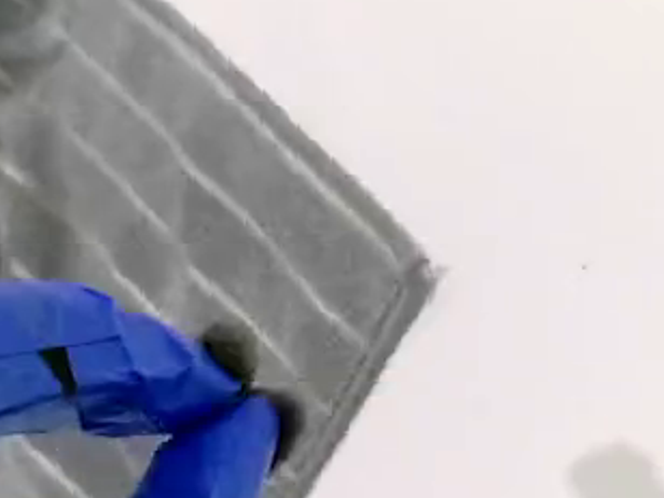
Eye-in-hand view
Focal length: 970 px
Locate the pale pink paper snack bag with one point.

I can't find the pale pink paper snack bag in this picture.

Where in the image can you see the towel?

<74, 227>

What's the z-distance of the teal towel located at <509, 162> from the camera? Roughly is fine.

This image doesn't seem to have a teal towel in it.

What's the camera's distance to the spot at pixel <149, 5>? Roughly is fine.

The camera is 33 cm from the spot at pixel <149, 5>.

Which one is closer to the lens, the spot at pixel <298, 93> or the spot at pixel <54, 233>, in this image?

Going with the spot at pixel <298, 93>.

